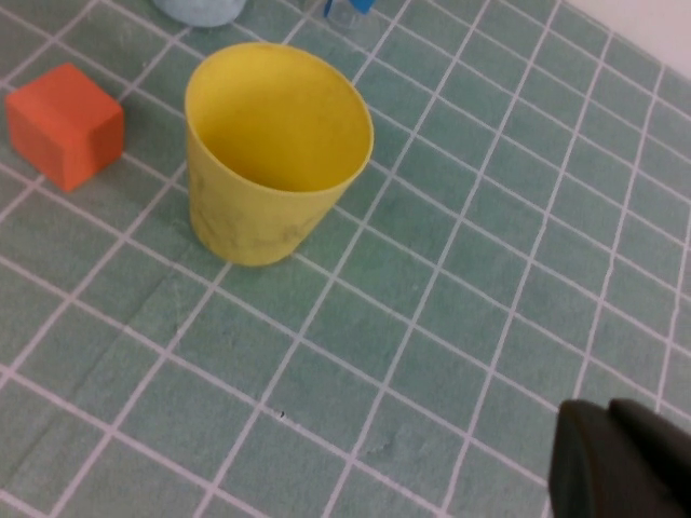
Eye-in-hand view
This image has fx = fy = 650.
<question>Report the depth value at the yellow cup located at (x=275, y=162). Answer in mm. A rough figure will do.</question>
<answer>342 mm</answer>
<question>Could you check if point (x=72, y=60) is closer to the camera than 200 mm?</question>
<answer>no</answer>
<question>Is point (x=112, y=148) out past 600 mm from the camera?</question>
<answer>no</answer>
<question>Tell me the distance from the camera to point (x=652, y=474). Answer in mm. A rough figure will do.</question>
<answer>87 mm</answer>
